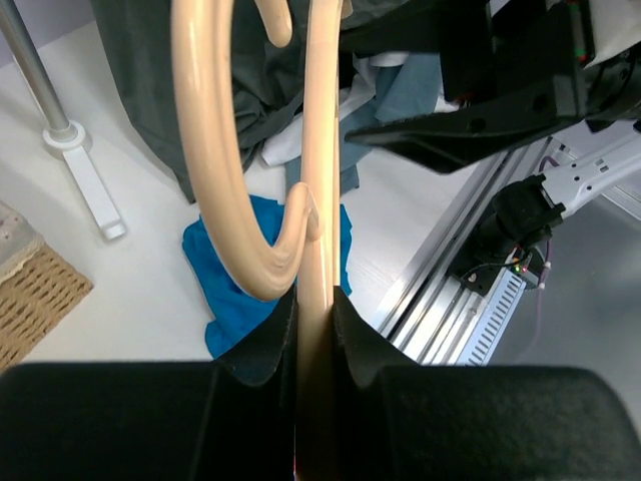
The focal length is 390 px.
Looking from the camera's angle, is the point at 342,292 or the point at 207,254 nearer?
the point at 342,292

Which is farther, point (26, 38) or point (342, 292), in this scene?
point (26, 38)

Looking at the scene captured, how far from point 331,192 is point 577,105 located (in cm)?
13.7

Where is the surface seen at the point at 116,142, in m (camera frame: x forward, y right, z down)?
(0.595, -0.315, -0.155)

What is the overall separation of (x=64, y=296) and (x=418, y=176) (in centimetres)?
54.9

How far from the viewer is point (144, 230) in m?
0.55

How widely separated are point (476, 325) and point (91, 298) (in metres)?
0.53

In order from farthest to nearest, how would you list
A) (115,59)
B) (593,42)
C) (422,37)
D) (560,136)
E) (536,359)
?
(560,136)
(536,359)
(115,59)
(422,37)
(593,42)

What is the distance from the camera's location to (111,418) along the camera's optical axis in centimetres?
3.1

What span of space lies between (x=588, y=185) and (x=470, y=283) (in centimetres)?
20.4

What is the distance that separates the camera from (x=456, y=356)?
1.807 ft

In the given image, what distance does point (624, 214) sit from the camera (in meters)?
0.73

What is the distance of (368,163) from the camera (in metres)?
0.67

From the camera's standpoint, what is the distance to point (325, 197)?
129 millimetres

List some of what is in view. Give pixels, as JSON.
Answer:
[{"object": "pale wooden hanger", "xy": [312, 150]}]

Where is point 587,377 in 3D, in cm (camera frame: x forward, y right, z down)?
(3.3, 2.3, 1.1)

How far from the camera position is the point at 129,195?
0.56 metres

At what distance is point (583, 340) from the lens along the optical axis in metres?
0.60
